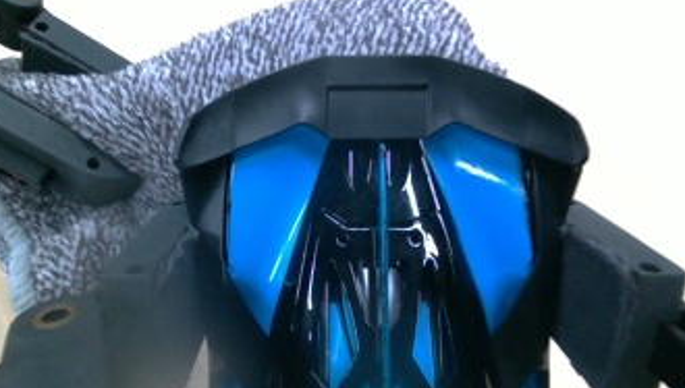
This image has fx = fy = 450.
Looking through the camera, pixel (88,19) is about 30.3 cm away.
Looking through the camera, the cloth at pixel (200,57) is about 11.5 cm away.
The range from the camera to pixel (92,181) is 10.2 cm.
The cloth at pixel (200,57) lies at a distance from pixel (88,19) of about 24.9 cm.
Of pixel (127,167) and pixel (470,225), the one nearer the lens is pixel (470,225).
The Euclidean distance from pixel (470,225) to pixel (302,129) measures 3.3 cm.
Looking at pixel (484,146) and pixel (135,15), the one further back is pixel (135,15).
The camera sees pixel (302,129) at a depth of 7.7 cm.
